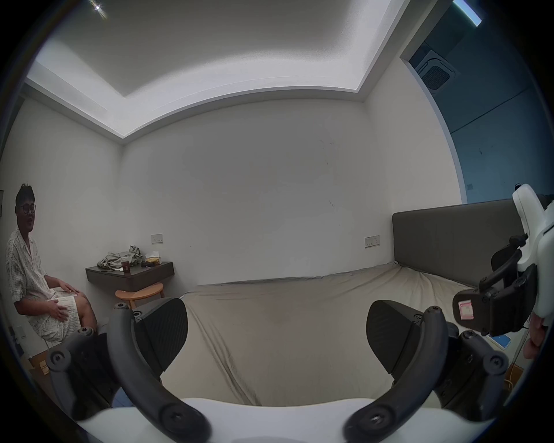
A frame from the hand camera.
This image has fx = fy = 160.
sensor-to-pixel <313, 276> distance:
1.42 m
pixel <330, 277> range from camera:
1.35 m
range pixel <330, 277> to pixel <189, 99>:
2.45 m
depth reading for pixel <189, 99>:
1.39 m
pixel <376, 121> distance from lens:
1.36 m
